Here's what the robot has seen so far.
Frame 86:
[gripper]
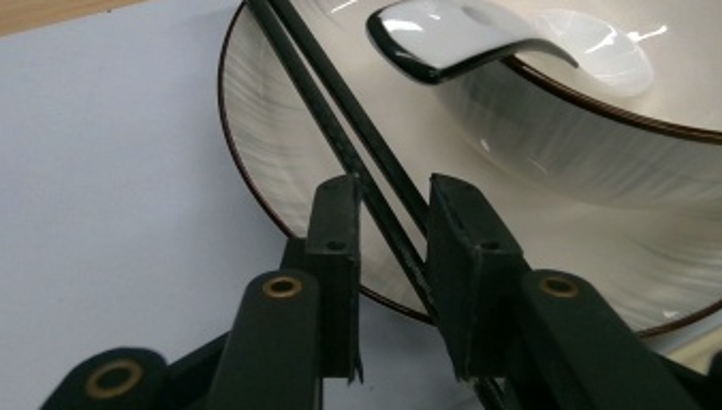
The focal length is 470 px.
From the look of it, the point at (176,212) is 16 cm from the camera.
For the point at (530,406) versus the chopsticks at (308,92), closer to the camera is the point at (530,406).
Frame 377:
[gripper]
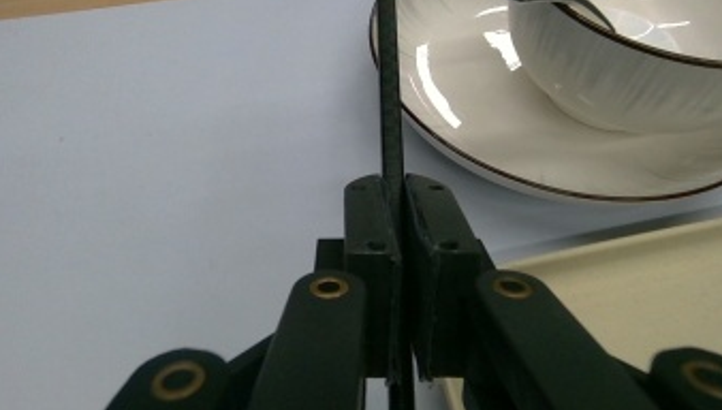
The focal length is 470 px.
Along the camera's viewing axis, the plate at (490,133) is 21 cm out.
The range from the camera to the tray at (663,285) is 18 cm.
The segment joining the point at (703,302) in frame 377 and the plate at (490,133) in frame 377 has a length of 10 cm.
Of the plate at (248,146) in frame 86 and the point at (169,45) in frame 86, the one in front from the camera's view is the plate at (248,146) in frame 86.
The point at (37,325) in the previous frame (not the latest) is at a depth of 14 cm.
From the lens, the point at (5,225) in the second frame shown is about 19 cm away.
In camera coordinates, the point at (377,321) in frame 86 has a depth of 14 cm.
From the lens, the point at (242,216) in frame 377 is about 20 cm away.
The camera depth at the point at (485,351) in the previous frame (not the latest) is 8 cm.
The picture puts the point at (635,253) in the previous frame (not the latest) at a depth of 14 cm.
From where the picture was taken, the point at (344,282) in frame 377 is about 7 cm away.
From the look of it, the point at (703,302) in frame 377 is 18 cm from the camera.
